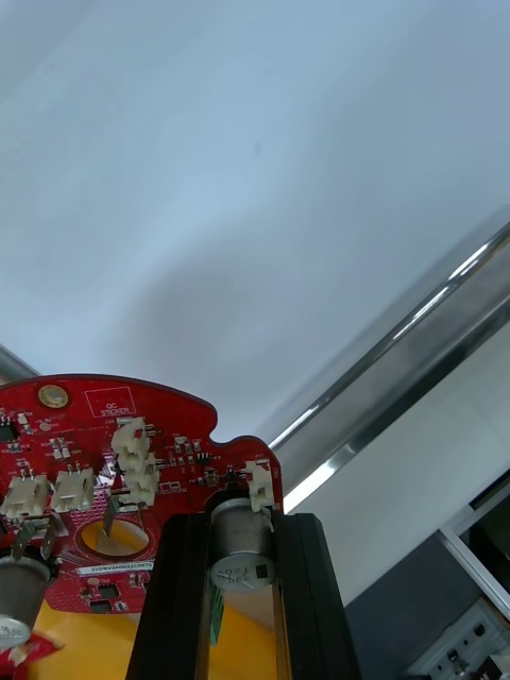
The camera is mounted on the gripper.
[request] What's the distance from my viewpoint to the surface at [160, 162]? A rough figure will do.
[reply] Around 17 cm.
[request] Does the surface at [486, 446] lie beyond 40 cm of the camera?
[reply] No.
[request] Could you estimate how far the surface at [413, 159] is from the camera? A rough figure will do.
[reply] Around 19 cm.
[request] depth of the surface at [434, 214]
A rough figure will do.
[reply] Around 20 cm.
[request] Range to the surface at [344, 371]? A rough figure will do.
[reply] Around 22 cm.
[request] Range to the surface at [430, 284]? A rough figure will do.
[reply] Around 22 cm.
